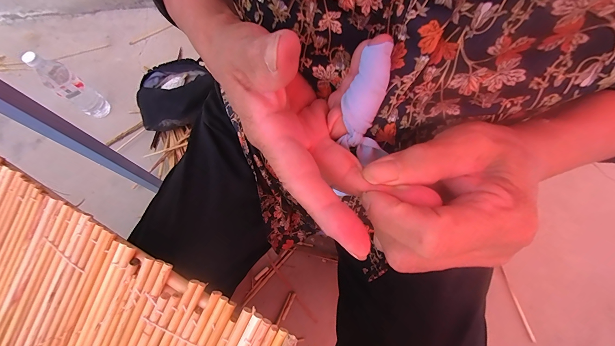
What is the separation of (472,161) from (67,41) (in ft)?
4.264

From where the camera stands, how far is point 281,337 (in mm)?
162

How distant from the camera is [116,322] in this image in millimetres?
190

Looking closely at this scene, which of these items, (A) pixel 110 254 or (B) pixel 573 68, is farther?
(A) pixel 110 254

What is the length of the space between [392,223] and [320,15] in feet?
0.420

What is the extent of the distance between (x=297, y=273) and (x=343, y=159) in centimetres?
60.4

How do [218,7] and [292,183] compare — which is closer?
[292,183]

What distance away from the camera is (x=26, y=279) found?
0.691 feet

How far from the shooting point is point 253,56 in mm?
125

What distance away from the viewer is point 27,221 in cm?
21.5

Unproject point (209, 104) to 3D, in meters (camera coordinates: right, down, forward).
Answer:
(-0.126, -0.088, 0.364)

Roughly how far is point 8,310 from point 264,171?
231 millimetres

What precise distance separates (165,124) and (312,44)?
26.60 inches

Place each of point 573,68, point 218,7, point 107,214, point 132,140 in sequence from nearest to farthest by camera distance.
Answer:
point 573,68 < point 218,7 < point 107,214 < point 132,140

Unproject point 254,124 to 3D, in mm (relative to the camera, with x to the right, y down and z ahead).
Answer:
(-29, -26, 153)

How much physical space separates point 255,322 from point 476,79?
192 mm

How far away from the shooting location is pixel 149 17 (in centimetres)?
100.1

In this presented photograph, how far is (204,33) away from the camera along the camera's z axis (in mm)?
201

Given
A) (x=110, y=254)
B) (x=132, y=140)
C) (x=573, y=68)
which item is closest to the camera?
(x=573, y=68)

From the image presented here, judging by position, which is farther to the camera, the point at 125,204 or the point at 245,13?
the point at 125,204

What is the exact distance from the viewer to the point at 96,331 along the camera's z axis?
0.194 metres

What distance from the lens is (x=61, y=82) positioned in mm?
728

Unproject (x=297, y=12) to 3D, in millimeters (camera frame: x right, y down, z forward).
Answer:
(-6, -97, 172)
